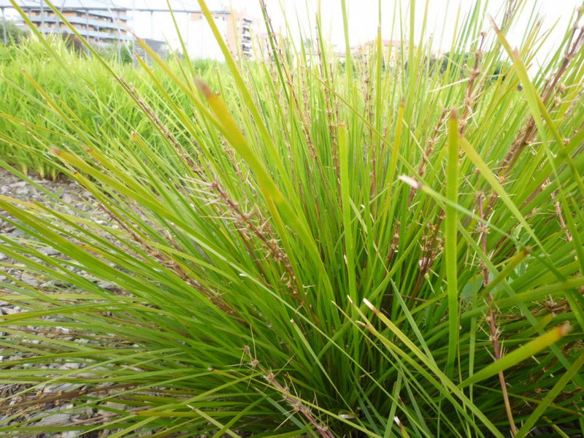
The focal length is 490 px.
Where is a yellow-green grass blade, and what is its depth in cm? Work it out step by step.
Position in the image: (452, 240)
Edge pixels: (450, 374), (452, 111)
Span in the image = sqrt((452 - 450)**2 + (374 - 111)**2) = 263 px
Real span ~ 24.0 cm
Depth = focal length * real span / span in the image = 490 * 24.0 / 263 = 44.7 cm
